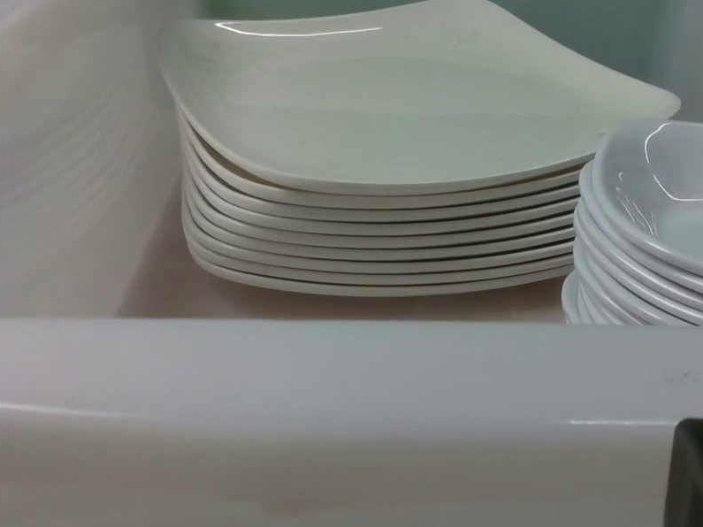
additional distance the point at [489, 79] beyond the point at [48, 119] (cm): 14.5
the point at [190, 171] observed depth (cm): 37.8
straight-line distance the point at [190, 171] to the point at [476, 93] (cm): 18.3
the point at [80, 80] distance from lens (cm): 36.6
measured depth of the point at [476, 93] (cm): 46.9
